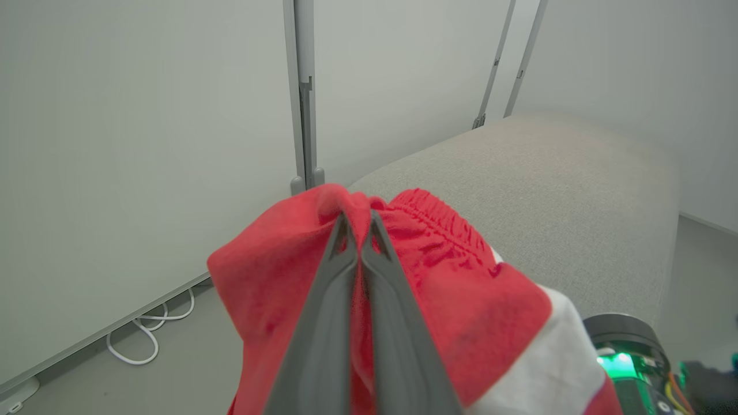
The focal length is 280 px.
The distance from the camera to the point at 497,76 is 138.1 centimeters.
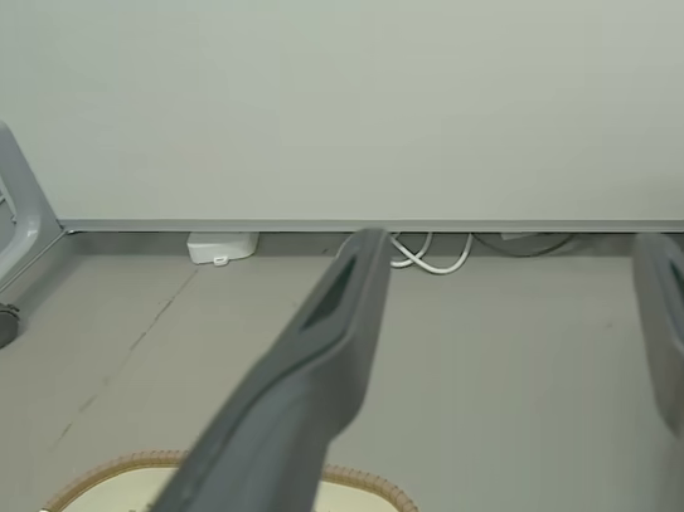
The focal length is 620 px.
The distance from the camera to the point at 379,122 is 77.5 centimeters.
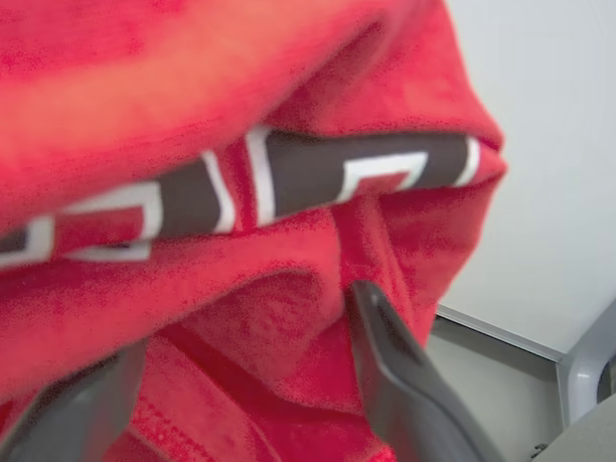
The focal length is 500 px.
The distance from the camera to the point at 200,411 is 11.0 centimeters.
